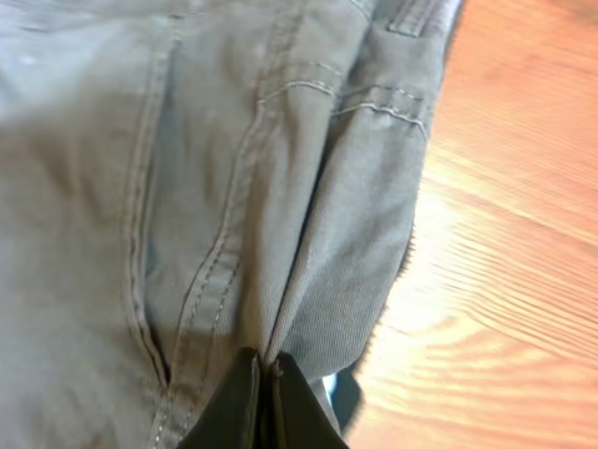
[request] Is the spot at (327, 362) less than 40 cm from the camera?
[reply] Yes.
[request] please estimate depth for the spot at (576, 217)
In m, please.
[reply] 0.334 m.
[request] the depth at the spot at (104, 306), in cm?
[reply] 27.1 cm.
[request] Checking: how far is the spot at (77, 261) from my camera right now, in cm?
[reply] 27.4 cm.
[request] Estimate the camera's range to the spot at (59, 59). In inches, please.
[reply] 11.0 in.
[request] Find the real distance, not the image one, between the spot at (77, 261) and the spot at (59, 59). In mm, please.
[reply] 147 mm.
